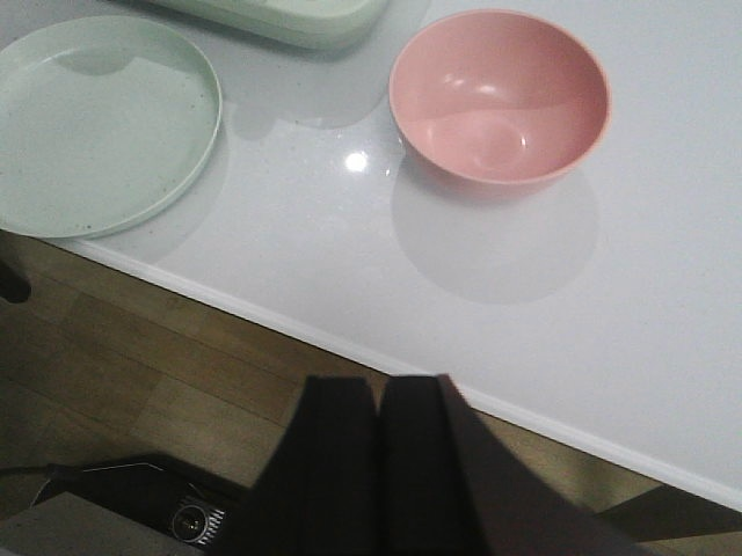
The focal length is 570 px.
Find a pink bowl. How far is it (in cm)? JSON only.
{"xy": [501, 99], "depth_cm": 40.0}
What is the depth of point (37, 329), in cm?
114.5
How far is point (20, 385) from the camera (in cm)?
109.9
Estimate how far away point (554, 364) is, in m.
0.340
